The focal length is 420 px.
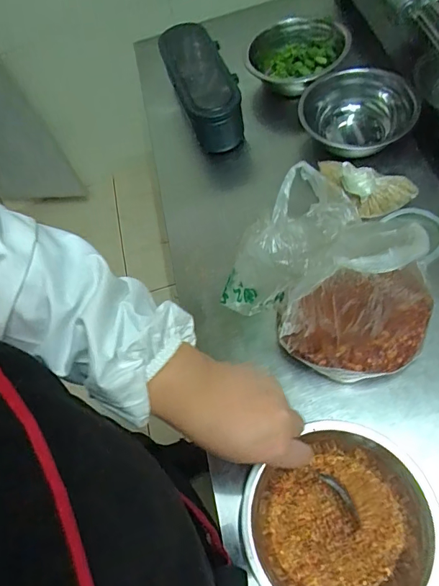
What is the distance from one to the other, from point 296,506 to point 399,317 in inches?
8.81

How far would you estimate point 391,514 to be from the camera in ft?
1.351

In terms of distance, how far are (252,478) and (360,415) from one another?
144mm

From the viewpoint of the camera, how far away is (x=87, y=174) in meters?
1.692

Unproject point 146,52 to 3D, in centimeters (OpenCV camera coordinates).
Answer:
(-14.9, -48.8, 85.9)

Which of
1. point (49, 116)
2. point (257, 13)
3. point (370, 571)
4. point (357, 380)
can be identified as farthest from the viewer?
point (49, 116)

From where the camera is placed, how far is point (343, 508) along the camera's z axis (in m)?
0.422

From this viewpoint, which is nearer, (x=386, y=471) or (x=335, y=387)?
(x=386, y=471)

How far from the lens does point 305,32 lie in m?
0.714

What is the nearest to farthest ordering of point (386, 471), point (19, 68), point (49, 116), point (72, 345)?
point (72, 345) < point (386, 471) < point (19, 68) < point (49, 116)

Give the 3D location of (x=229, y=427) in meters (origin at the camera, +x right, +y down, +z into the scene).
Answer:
(0.008, 0.103, 0.326)

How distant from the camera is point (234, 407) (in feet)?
1.080

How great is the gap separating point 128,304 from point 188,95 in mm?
499

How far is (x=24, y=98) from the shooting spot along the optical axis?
4.363ft

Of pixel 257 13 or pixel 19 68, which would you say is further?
pixel 19 68

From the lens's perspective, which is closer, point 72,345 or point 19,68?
point 72,345

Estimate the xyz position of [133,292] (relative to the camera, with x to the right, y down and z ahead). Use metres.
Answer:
(-0.065, 0.000, 0.319)

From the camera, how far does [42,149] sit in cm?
158.4

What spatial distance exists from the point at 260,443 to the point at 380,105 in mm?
539

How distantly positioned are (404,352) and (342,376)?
71 millimetres

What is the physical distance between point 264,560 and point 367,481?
0.128 metres

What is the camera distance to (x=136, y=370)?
11.27 inches

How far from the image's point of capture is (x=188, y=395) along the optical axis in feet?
1.050
